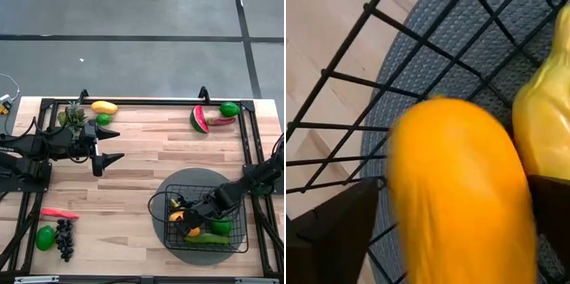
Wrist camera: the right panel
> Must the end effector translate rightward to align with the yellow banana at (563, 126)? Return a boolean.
True
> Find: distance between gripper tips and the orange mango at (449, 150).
Approximately 2.5 centimetres
